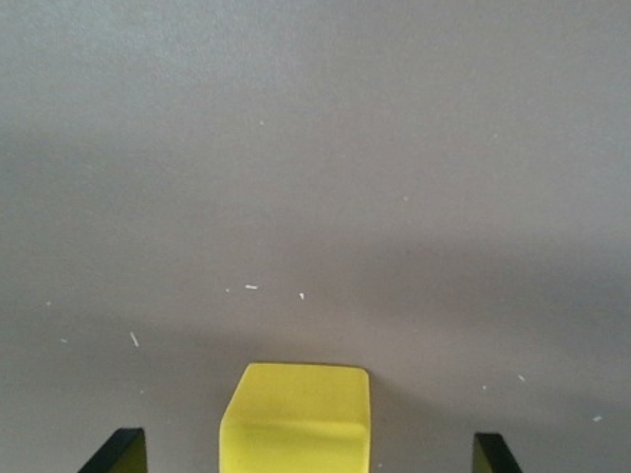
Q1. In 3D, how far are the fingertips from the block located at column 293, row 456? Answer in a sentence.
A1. The Euclidean distance from the gripper fingertips to the block located at column 293, row 456 is 7mm.

